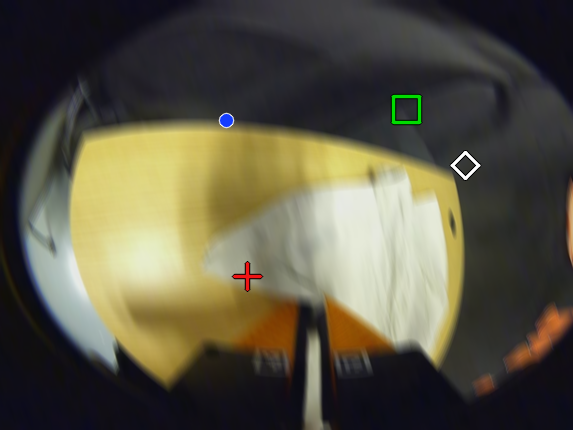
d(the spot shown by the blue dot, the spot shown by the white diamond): 0.789 m
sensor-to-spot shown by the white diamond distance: 0.376 m
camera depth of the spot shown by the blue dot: 0.573 m
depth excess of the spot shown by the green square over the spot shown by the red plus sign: 0.250 m
